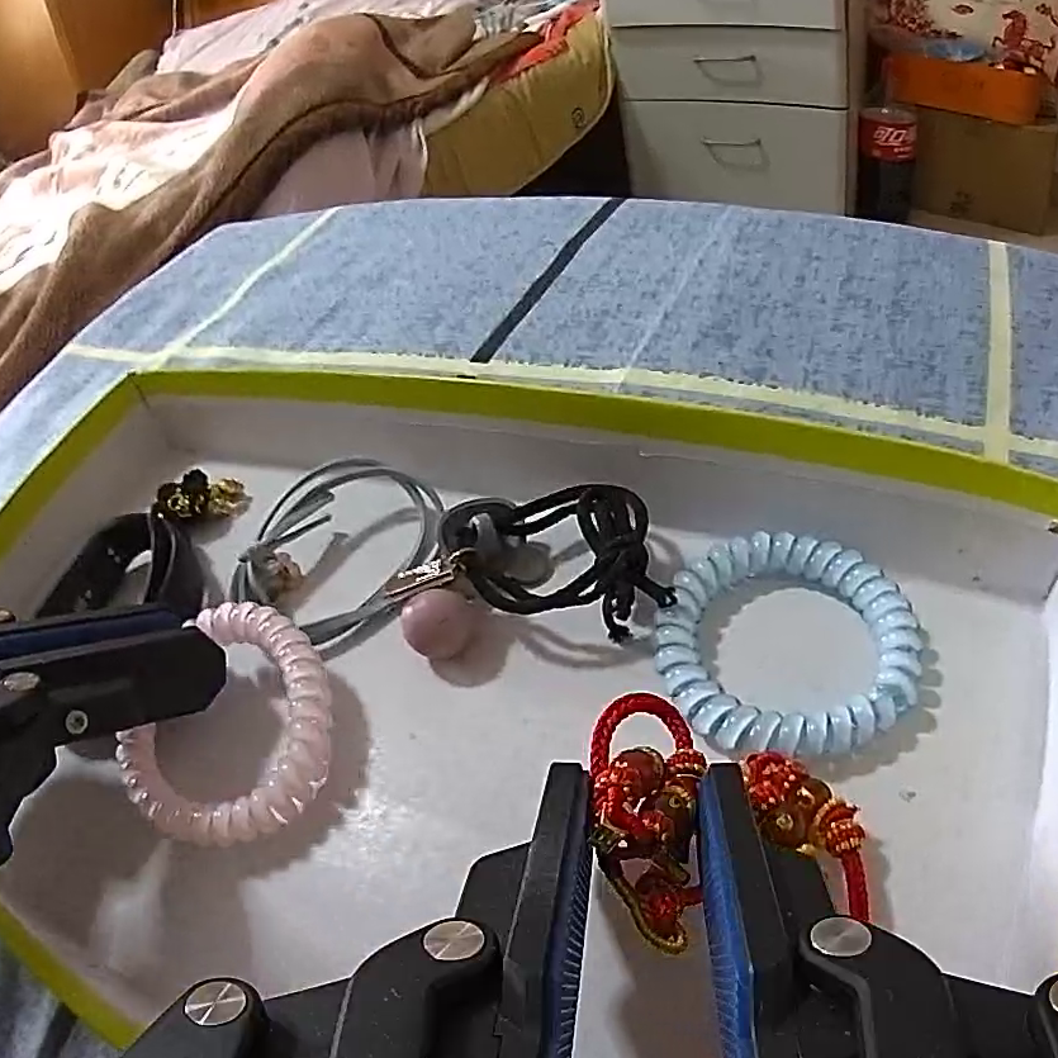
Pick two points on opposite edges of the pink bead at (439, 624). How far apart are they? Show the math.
Real size ≈ 1.6 cm
Endpoints: (405, 602), (469, 644)
Apparent size = √((469 − 405)² + (644 − 602)²) = 77 px
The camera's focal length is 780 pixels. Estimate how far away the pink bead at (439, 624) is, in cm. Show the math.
Distance from the camera = focal length × real size / apparent size = 780 × 1.6 / 77 = 16.2 cm
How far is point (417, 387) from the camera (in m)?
0.179
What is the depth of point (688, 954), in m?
0.120
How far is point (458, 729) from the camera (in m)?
0.152
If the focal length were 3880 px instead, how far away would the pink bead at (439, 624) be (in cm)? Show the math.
Distance from the camera = focal length × real size / apparent size = 3880 × 1.6 / 77 = 80.6 cm
